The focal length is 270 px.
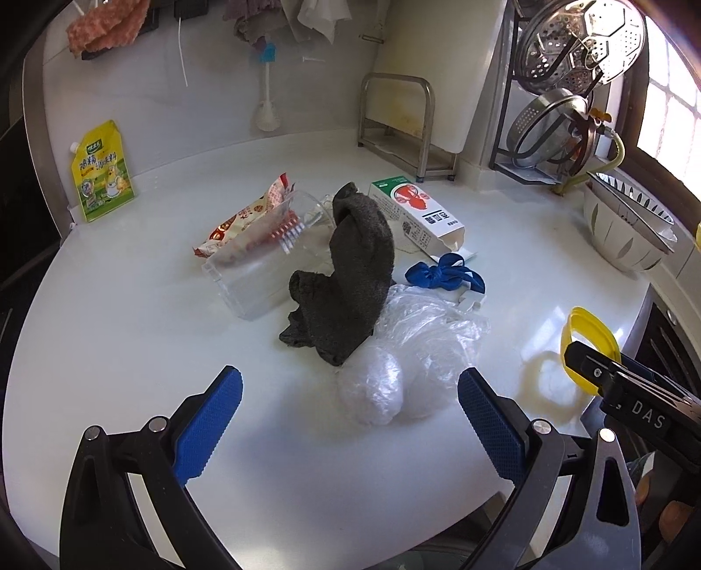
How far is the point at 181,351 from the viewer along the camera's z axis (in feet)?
0.57

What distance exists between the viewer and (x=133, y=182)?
36.5cm

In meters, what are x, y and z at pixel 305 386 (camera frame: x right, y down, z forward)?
(-0.029, 0.060, 0.164)

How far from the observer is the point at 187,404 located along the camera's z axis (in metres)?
0.08

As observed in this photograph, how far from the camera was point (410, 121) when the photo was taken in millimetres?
362

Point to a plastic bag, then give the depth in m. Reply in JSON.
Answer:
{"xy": [412, 351], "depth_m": 0.140}

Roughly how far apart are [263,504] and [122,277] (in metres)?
0.28

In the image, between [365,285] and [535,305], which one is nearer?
[365,285]

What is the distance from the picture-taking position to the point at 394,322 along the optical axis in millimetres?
155

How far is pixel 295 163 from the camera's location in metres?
0.44

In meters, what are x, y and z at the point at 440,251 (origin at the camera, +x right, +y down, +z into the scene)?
(0.085, -0.040, 0.243)

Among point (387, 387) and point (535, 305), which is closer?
point (387, 387)

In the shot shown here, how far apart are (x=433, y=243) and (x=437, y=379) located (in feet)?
0.49

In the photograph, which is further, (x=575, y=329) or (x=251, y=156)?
(x=251, y=156)

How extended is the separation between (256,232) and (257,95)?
1.272 ft

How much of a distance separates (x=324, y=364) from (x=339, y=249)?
3.07 inches

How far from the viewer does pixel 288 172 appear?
40.9cm

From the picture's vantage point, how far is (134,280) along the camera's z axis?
224 millimetres
